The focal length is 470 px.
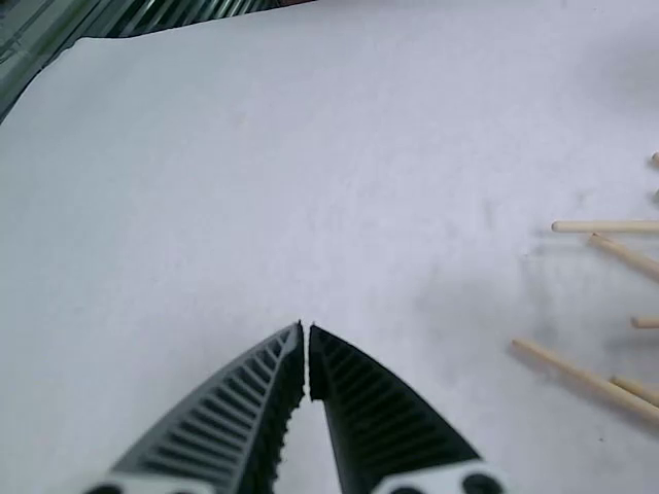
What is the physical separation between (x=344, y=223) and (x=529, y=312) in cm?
10.4

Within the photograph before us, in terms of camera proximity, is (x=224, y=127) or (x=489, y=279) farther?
(x=224, y=127)

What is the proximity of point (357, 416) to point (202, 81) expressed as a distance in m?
0.35

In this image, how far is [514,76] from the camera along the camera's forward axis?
286 mm

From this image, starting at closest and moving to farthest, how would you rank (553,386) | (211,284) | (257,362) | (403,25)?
(257,362) < (553,386) < (211,284) < (403,25)

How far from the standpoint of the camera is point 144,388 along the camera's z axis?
23.9 centimetres

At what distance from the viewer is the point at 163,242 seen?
0.29 meters

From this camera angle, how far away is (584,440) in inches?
6.82

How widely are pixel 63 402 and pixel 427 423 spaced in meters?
0.23

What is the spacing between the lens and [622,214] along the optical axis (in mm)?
216

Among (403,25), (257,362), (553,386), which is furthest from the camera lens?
(403,25)

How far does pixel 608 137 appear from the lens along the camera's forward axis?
241 millimetres

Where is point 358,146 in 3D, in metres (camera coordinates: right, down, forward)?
(0.025, -0.059, 0.292)

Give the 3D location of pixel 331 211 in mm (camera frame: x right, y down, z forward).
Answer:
(7, -17, 267)

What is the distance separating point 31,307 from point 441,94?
0.950ft

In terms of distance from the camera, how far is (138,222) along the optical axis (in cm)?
30.9

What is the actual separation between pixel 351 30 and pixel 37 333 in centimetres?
30.8

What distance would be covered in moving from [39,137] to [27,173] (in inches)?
1.82

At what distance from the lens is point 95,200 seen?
1.106 feet

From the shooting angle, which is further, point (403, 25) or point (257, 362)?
point (403, 25)

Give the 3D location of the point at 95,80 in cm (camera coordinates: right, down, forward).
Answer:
(-21.2, -15.3, 44.6)

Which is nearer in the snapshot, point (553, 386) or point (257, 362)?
point (257, 362)

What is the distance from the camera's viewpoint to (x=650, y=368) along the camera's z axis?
0.18m
